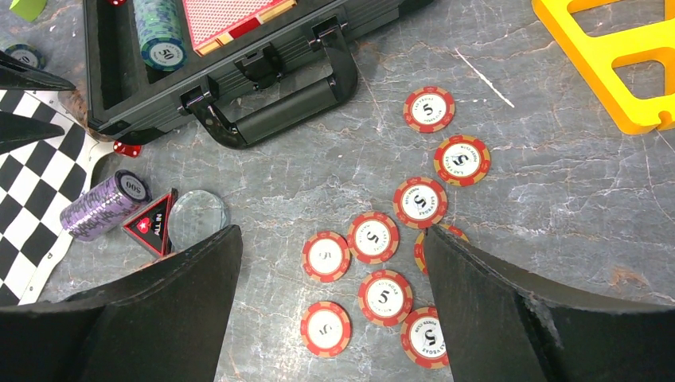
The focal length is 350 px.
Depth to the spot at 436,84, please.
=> 28.0cm
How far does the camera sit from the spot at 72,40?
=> 43.6cm
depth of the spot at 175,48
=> 29.6cm
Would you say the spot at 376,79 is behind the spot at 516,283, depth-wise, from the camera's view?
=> yes
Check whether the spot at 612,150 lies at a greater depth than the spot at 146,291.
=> yes
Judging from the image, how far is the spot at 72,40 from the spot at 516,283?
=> 56.3cm
